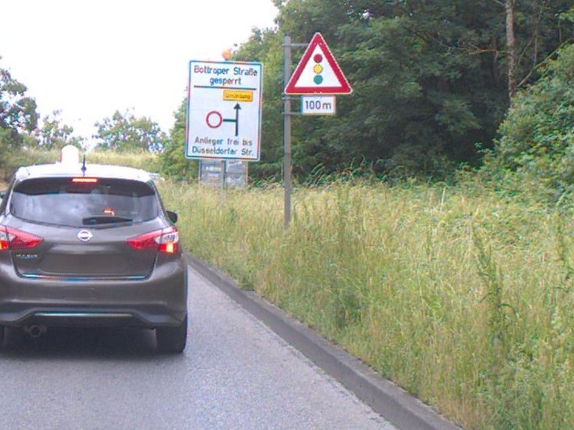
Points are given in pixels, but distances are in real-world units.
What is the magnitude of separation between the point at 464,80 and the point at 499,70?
89.8 inches

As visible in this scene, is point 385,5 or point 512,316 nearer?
point 512,316

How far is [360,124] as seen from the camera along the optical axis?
125 feet

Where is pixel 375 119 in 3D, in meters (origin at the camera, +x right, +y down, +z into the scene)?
(2.32, -2.41, 35.74)

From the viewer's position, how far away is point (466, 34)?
3644 cm

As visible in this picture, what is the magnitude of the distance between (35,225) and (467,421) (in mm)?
4334

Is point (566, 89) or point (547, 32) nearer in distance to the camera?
point (566, 89)

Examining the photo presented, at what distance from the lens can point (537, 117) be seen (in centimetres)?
2881

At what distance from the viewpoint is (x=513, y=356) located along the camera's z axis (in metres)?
7.47

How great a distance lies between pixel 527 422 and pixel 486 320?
53.2 inches

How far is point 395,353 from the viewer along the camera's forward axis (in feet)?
31.3

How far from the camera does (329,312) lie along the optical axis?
11591 millimetres

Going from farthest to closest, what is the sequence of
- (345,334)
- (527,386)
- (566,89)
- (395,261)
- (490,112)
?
(490,112) → (566,89) → (395,261) → (345,334) → (527,386)

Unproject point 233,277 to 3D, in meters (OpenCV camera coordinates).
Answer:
(-0.72, 0.79, 17.69)

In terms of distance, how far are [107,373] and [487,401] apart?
3.45 metres

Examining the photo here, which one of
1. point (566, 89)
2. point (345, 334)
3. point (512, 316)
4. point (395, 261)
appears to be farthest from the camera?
point (566, 89)

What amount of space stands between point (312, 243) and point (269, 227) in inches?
115

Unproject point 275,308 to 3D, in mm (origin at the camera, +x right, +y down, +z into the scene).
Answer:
(-128, 913, 13865)

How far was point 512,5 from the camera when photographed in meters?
34.1

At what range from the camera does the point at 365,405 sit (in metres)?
8.95

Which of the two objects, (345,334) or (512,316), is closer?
(512,316)

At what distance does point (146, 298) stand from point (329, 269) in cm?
225

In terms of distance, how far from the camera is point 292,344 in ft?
39.3
